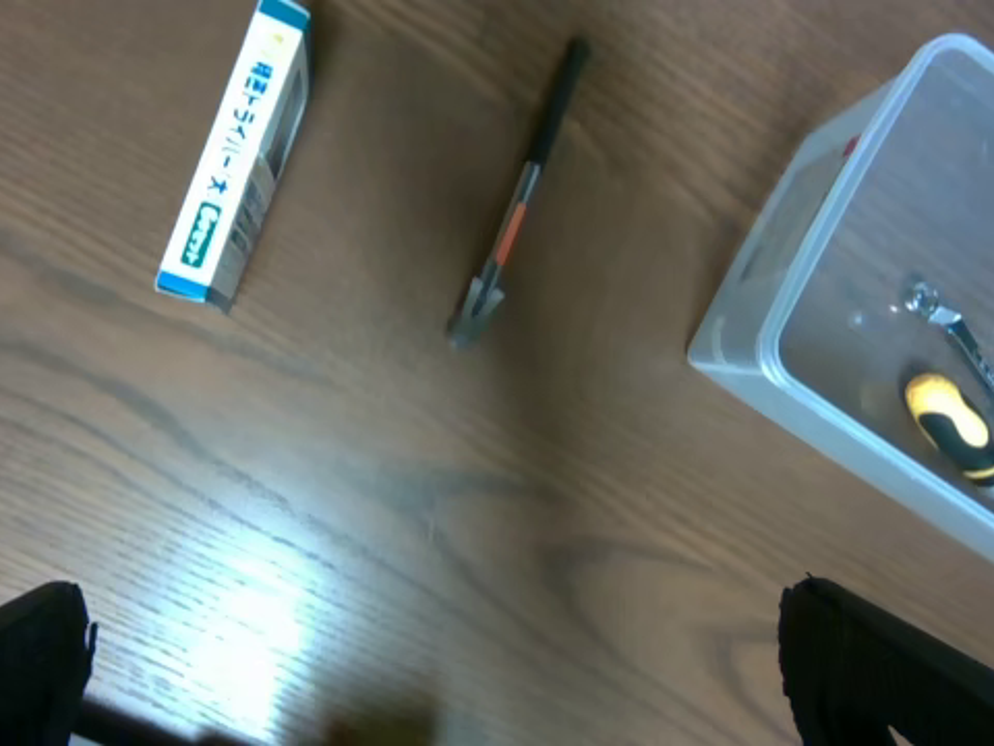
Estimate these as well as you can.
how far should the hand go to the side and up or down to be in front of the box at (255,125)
Left by 8.3 centimeters, up by 4.2 centimeters
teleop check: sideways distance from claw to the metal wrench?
Right by 28.9 centimeters
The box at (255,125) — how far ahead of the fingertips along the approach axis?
Approximately 22.9 centimeters
